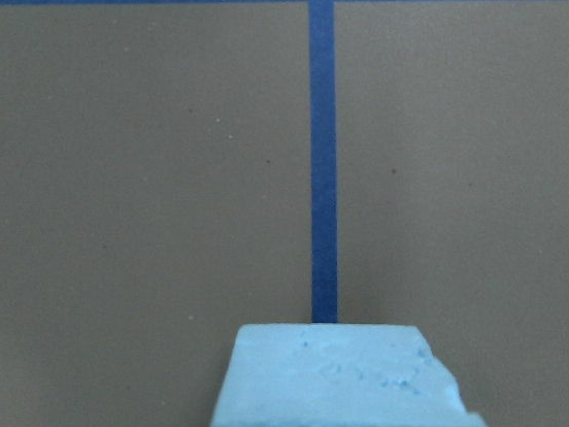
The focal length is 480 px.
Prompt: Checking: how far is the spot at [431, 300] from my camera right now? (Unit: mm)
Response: 186 mm

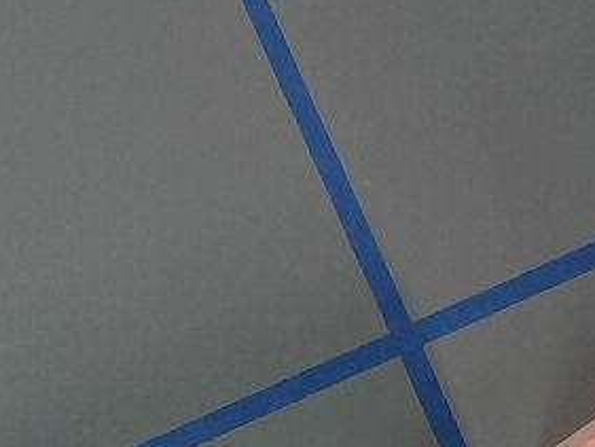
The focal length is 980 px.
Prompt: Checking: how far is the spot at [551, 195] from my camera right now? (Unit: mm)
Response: 396 mm

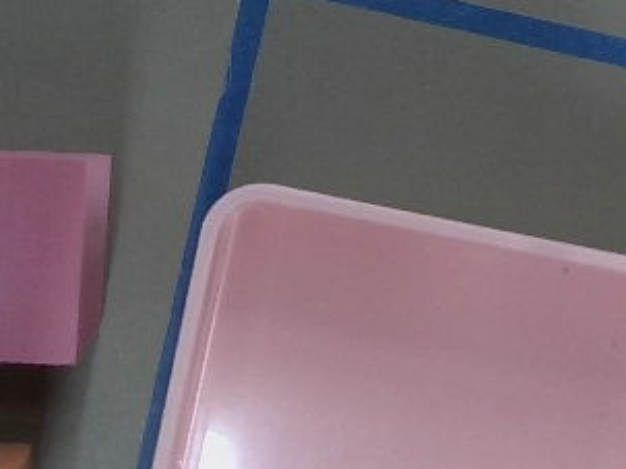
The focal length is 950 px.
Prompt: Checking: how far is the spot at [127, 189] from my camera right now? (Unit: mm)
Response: 337 mm

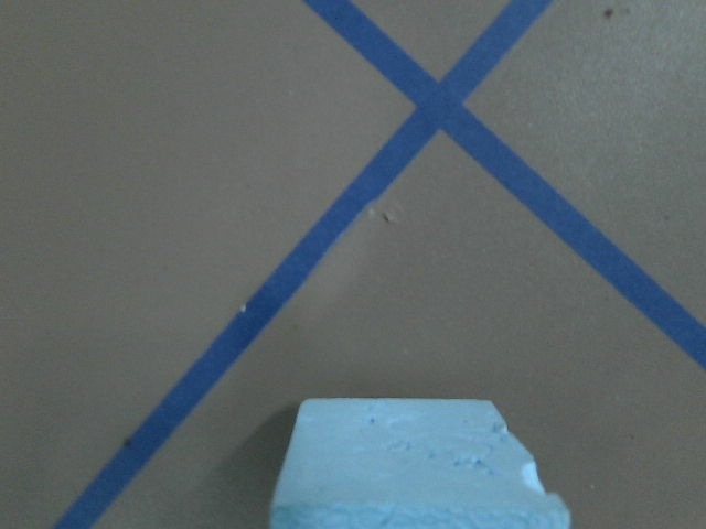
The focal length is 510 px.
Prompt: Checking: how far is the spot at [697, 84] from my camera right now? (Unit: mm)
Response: 161 mm

